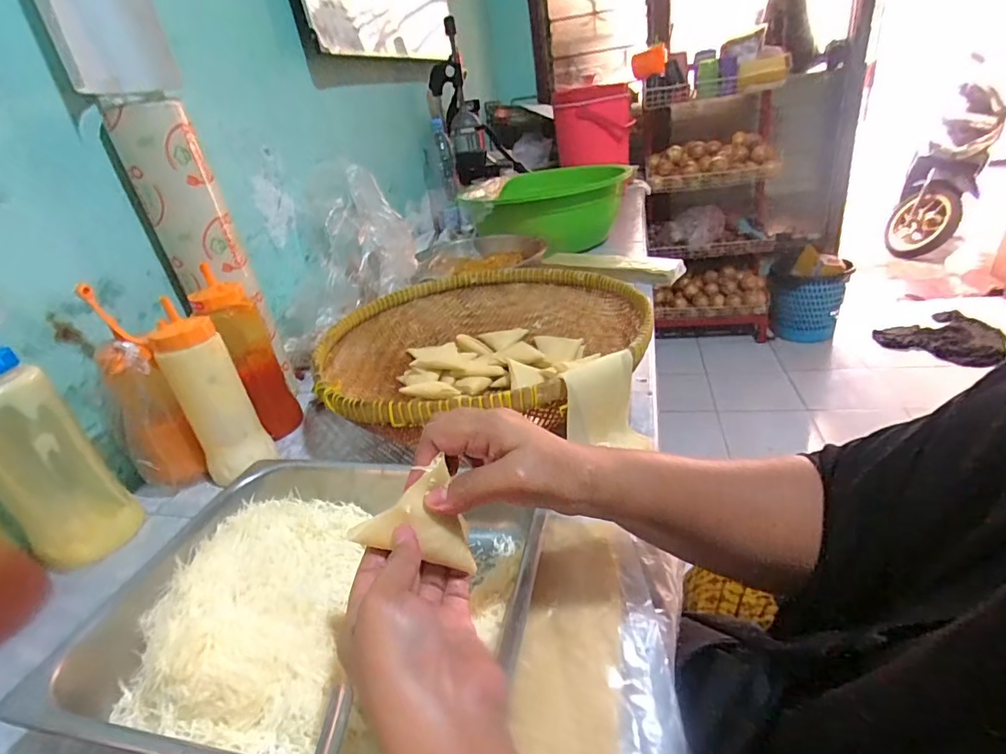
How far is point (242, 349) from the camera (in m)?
0.63
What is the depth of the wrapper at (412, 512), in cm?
30.3
